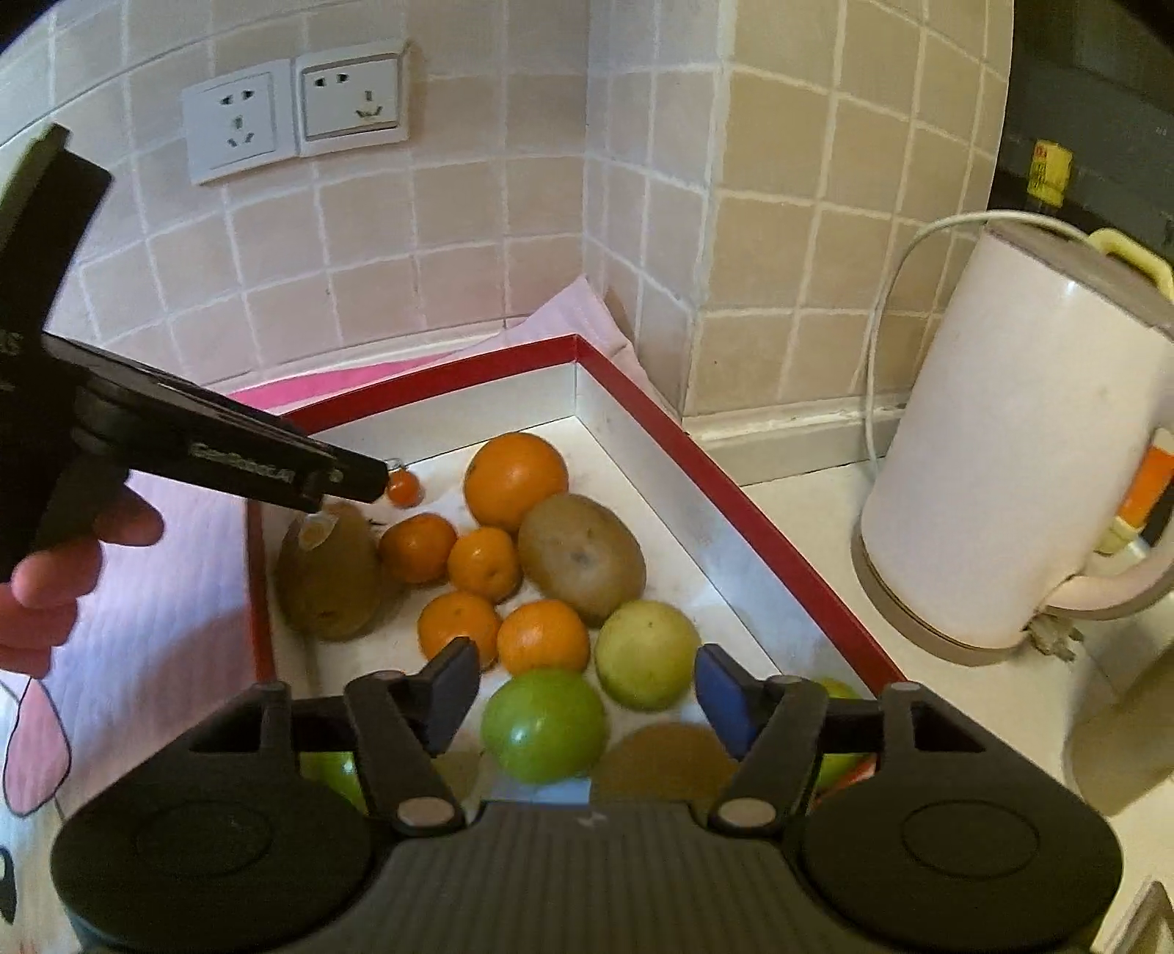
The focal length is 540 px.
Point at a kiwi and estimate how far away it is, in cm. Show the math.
Location: (580, 555)
Edge pixels: (545, 594), (618, 518)
Apparent size = √((618 - 545)² + (594 - 518)²) = 105 px
Physical size ≈ 4.9 cm
Distance from the camera = focal length · physical size / apparent size = 540 · 4.9 / 105 = 25.2 cm
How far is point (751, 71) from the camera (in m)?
0.21
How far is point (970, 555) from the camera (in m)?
0.25
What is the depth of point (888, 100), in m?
0.23
